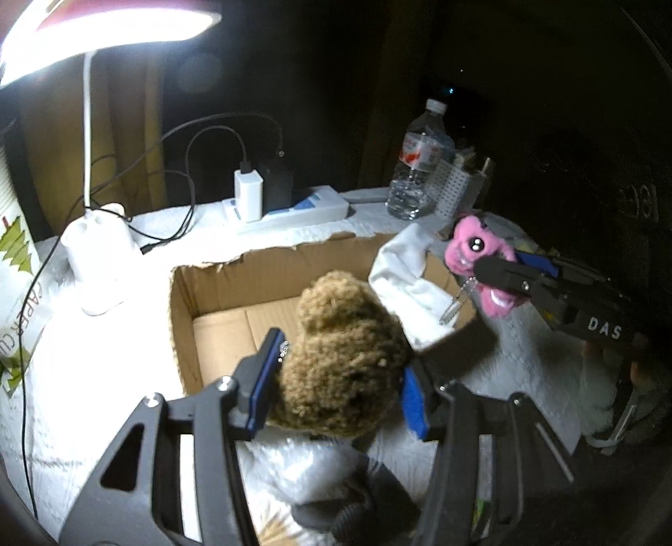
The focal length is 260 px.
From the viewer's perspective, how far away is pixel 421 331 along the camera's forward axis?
0.25m

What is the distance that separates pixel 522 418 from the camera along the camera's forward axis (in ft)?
0.18

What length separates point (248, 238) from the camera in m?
0.33

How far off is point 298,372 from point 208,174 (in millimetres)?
507

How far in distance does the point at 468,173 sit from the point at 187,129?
1.788 ft

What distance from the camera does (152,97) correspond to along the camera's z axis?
0.27m

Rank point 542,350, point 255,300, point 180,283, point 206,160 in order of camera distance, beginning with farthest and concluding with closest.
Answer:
point 206,160 → point 542,350 → point 255,300 → point 180,283

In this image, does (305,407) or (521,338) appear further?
(521,338)

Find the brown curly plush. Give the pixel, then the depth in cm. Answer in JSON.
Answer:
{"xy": [345, 357], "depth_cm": 8.4}

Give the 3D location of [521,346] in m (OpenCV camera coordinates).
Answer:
(0.272, 0.110, 0.291)

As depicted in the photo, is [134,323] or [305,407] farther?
[134,323]

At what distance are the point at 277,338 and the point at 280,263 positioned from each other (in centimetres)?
14.3

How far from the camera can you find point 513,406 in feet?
0.20

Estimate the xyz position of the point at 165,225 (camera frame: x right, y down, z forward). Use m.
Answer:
(-0.241, -0.065, 0.309)

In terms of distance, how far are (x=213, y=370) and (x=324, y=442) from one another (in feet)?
0.38

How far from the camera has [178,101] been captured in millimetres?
330

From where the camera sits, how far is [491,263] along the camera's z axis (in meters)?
0.14

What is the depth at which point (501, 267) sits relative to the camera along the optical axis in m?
0.14
